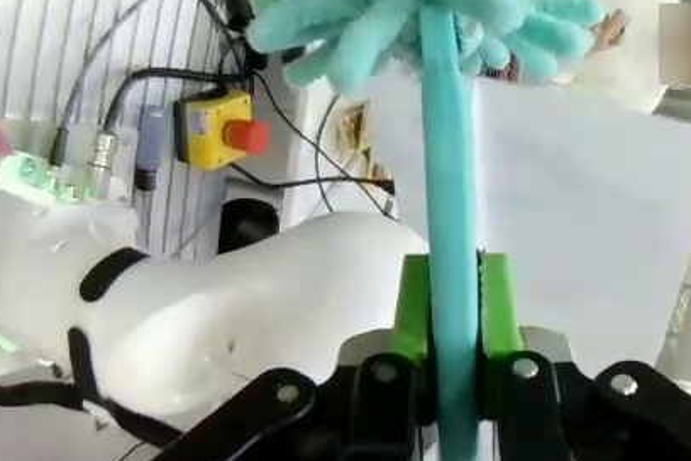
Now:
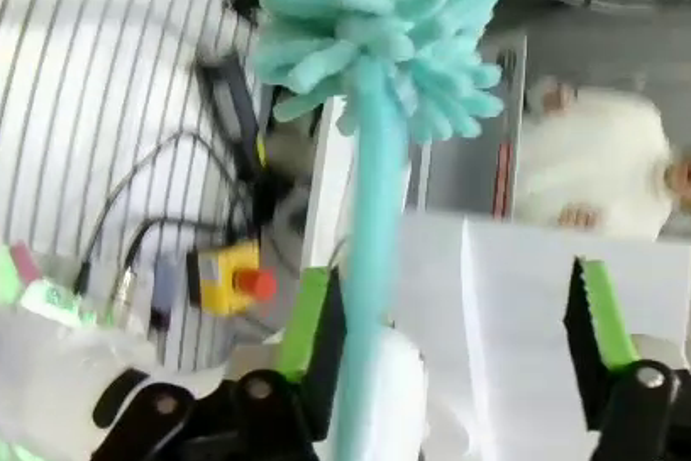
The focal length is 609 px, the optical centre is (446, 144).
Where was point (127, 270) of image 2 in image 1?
[108, 132]
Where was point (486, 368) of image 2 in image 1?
[485, 234]
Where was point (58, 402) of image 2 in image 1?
[35, 290]
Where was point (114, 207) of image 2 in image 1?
[94, 62]
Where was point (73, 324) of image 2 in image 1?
[49, 201]
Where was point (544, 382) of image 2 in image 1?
[544, 253]
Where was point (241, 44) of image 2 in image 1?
out of view
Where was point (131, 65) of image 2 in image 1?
out of view
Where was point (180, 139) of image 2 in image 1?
out of view
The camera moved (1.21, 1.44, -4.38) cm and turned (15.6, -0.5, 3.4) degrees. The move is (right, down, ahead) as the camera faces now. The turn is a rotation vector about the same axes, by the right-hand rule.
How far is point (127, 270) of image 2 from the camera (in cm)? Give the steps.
Same point in image 1: (108, 132)
Lens distortion: too large to triangulate
Depth ≈ 45.0 cm
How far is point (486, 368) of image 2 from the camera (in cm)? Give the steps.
Same point in image 1: (485, 234)
Lens distortion: too large to triangulate
Depth ≈ 59.1 cm
